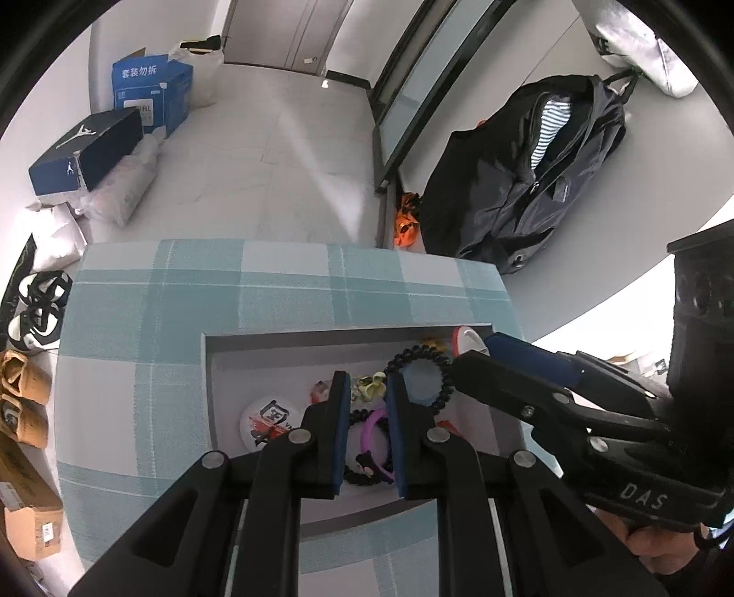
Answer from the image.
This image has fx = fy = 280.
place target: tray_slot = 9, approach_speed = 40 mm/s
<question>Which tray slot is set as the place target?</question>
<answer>The place target is tray slot 9.</answer>
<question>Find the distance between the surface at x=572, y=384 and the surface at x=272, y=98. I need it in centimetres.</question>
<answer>172</answer>
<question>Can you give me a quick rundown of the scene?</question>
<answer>A black gripper is reaching over a grey tray of small items, including beaded bracelets, on a table with a checked cloth. Boxes, bags and shoes are along the wall on the left. A dark backpack hangs at the upper right, and there's a door at the far end of the tiled floor.</answer>
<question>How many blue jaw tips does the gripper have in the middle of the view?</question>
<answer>There are two.</answer>
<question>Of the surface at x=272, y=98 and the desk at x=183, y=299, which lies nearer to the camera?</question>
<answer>desk at x=183, y=299</answer>
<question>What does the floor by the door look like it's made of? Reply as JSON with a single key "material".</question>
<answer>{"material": "tile"}</answer>
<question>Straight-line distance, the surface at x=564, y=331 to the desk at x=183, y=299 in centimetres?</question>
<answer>53</answer>
